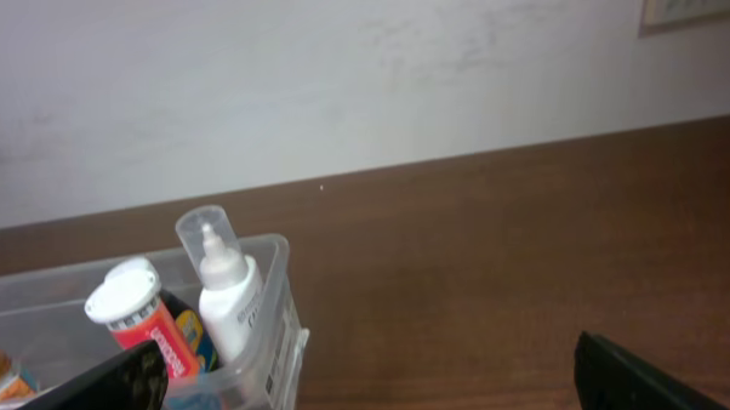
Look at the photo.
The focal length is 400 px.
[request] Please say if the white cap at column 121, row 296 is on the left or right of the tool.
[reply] From what I can see, left.
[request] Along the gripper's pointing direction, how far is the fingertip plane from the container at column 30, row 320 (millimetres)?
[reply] 201 millimetres in the pointing direction.
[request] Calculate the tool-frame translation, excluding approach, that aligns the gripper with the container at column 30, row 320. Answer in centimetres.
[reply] Aligning the claw with the container at column 30, row 320 in the gripper frame takes 28.6 centimetres to the left and 15.5 centimetres down.
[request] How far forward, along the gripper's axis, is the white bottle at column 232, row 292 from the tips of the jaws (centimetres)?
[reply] Close to 12.8 centimetres.
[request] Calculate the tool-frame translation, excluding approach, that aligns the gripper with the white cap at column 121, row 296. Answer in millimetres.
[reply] The alignment correction needed for the white cap at column 121, row 296 in the end effector's frame is 117 millimetres to the left and 46 millimetres down.
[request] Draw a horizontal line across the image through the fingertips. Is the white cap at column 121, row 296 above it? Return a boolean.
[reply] True.
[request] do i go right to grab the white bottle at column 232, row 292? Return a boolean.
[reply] false
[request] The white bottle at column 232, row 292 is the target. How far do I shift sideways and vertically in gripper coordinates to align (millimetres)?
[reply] It's 76 millimetres to the left and 72 millimetres down in the gripper's frame.
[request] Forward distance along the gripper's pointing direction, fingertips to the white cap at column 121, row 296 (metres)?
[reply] That'd be 0.089 metres.
